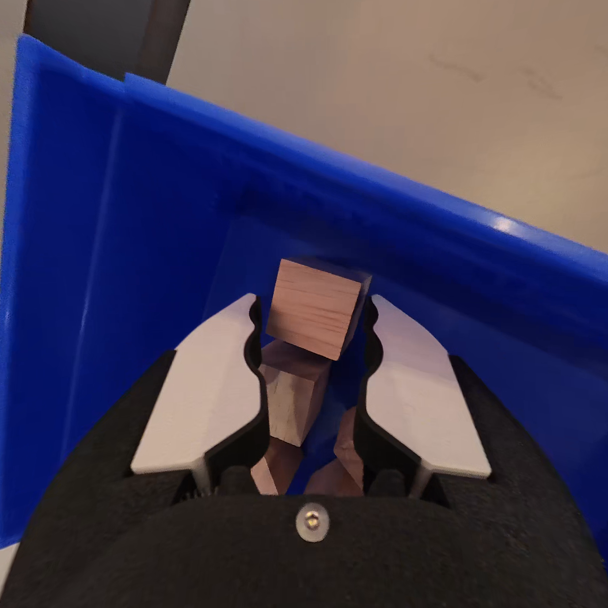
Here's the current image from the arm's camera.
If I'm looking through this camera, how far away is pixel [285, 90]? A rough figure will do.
16 cm from the camera.
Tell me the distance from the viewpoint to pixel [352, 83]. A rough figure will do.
Approximately 15 cm.
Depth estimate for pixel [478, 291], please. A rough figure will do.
14 cm or so.
